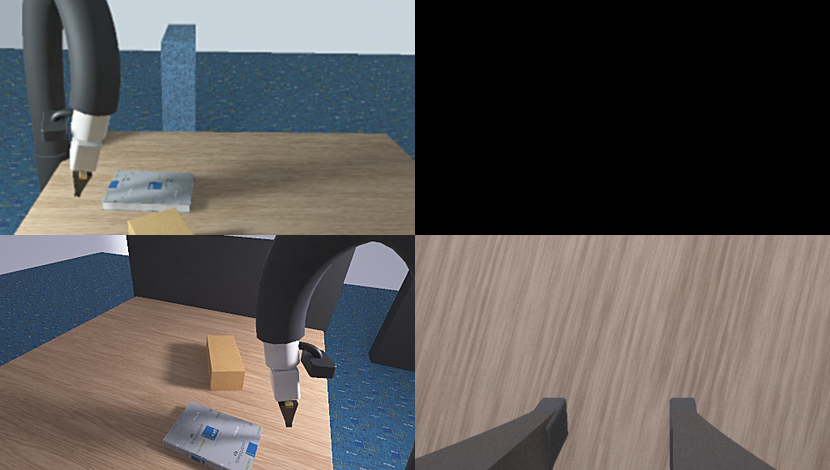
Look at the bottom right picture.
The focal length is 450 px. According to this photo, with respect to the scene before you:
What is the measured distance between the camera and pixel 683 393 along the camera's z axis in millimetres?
178

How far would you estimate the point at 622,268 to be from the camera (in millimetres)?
174

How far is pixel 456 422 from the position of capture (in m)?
0.174

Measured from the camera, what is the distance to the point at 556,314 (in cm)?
17.4

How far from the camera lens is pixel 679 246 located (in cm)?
17.5

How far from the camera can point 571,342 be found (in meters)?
0.175

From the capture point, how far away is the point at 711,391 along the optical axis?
7.02 inches

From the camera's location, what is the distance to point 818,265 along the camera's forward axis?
179 mm

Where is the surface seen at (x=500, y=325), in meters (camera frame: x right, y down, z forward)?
(-0.045, -0.010, 0.173)

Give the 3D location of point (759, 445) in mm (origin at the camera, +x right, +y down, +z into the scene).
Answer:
(55, 38, 180)

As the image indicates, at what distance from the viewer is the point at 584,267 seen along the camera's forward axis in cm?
17.4
